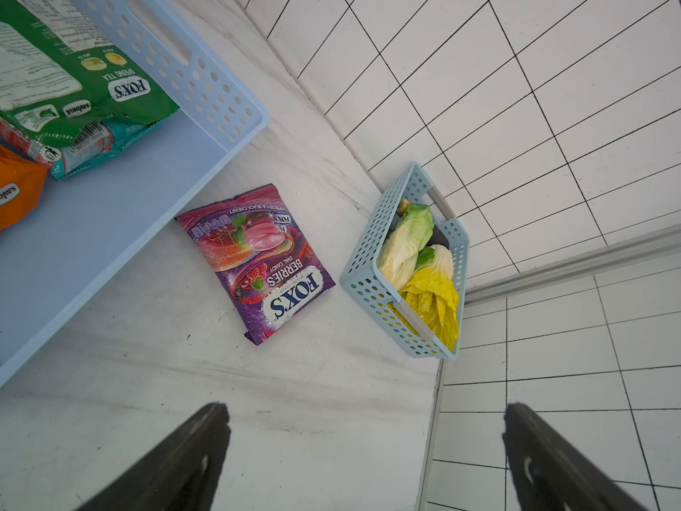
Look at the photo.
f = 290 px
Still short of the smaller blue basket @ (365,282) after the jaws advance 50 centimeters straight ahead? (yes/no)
No.
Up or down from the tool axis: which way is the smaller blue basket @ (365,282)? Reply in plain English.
In the gripper frame, pointing straight at the smaller blue basket @ (365,282) requires the gripper to move down.
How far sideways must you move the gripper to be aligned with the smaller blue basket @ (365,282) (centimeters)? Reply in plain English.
For the smaller blue basket @ (365,282): 0.4 centimeters to the left.
